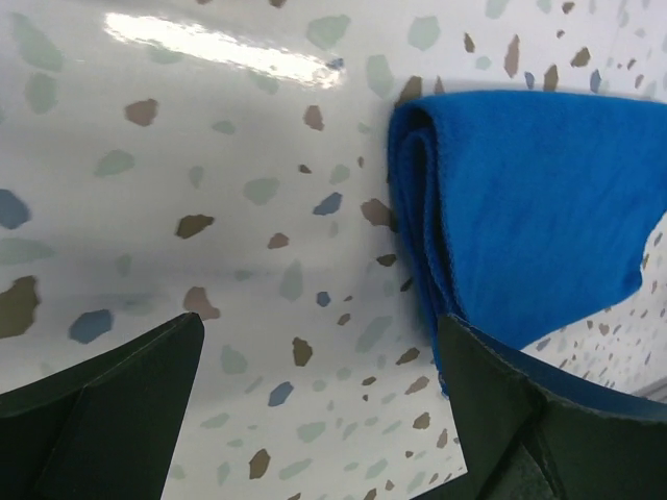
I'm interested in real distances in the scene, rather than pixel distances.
Let me check the distance from pixel (388, 481) to pixel (408, 289). Tell me briefly.
Answer:
Straight-line distance, pixel (388, 481) to pixel (408, 289): 16.2cm.
As seen in the photo, which lies farther from the camera: pixel (388, 481) or pixel (411, 278)? Use a full sentence.
Answer:
In this photo, of pixel (388, 481) and pixel (411, 278), the more distant one is pixel (388, 481).
From where the camera sits, does pixel (408, 289) lie nearer than pixel (244, 100)? Return a boolean.
Answer:
False
Which is closer to the camera if you compare pixel (330, 138) and pixel (366, 295)? Use a full sentence.
Answer:
Measured from the camera, the closer of pixel (330, 138) and pixel (366, 295) is pixel (330, 138).
What's the distance between pixel (411, 278) and pixel (323, 277)? Use a full sentence.
Answer:
The distance of pixel (411, 278) from pixel (323, 277) is about 6.0cm.
What's the distance from my viewpoint to pixel (323, 277)? Use a full sentence.
Answer:
Pixel (323, 277) sits 20.4cm from the camera.
